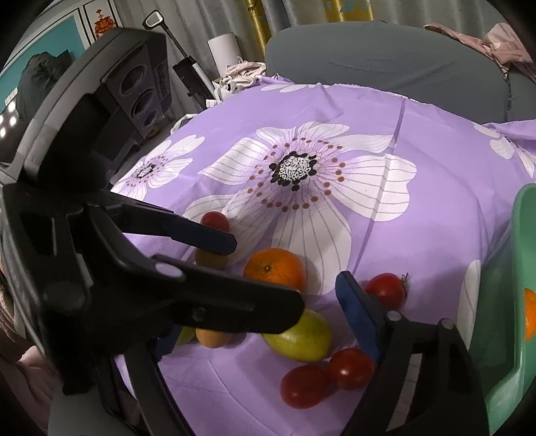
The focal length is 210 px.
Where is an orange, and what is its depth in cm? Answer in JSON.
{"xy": [274, 265], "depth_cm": 12.5}
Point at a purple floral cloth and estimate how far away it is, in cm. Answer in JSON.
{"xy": [367, 182], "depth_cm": 16.9}
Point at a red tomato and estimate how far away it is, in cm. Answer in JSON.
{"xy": [306, 385], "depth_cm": 8.2}
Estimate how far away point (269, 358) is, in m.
0.11
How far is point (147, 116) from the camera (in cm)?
10.2
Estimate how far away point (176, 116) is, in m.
1.96
